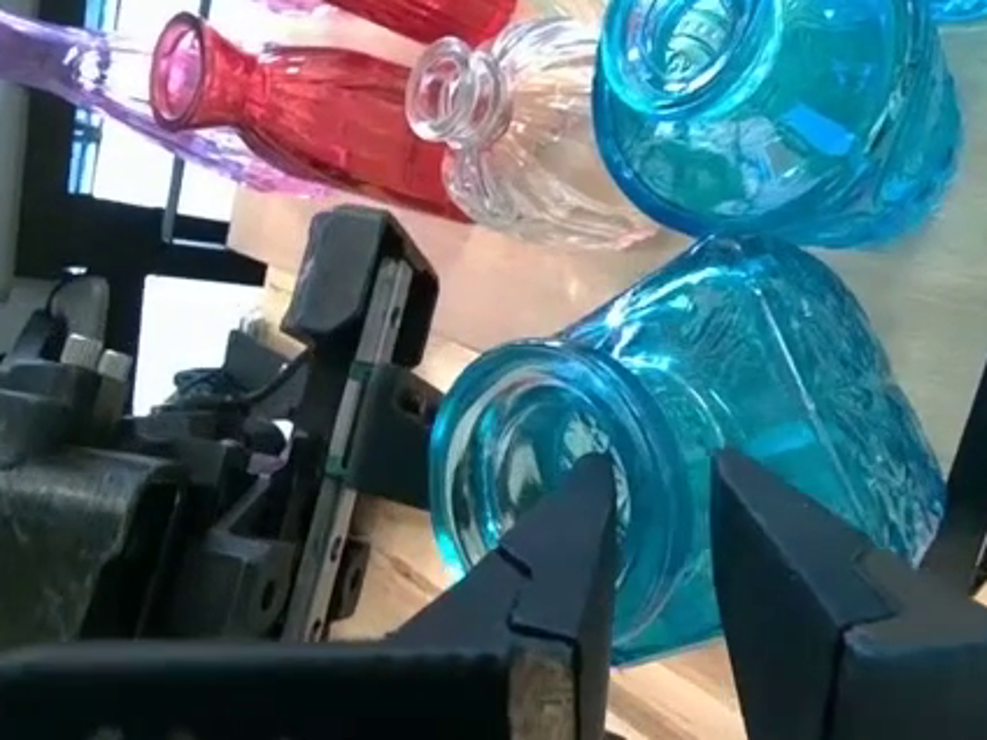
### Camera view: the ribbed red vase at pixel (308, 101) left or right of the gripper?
left

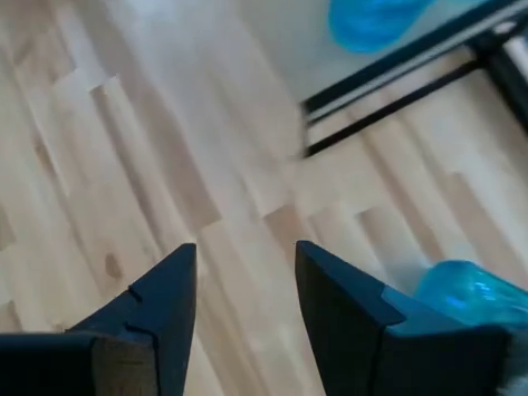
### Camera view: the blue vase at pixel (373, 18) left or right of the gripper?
right

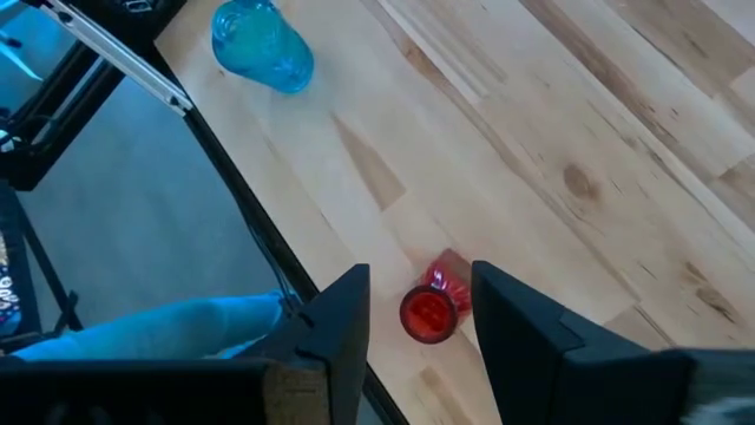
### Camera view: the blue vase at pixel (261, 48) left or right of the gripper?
left

